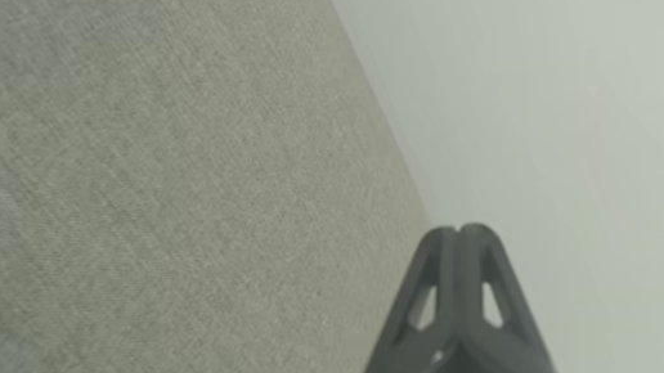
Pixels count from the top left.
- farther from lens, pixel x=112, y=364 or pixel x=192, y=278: Pixel x=192, y=278.
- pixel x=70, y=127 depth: 7.7 in.
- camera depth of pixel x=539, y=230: 27.3 in.
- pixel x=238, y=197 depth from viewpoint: 9.7 in.
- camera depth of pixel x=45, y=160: 7.4 in.
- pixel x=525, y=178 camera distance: 26.2 in.
